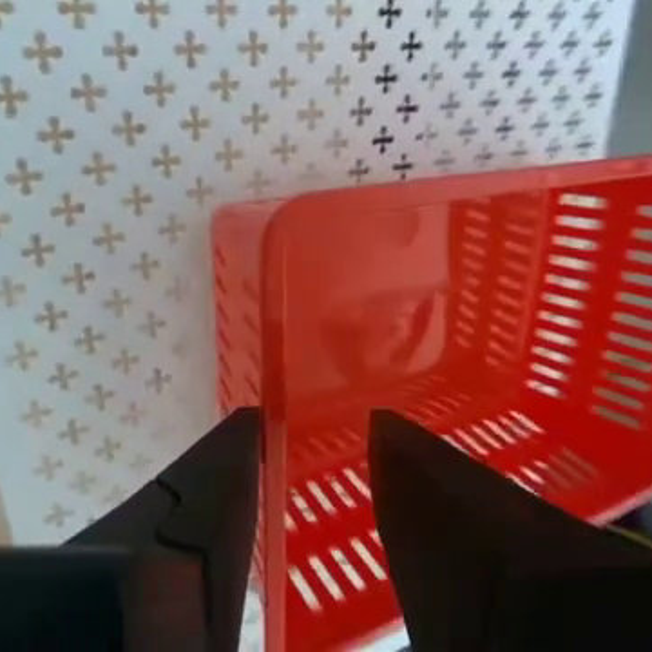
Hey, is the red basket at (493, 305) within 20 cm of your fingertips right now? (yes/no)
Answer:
Yes
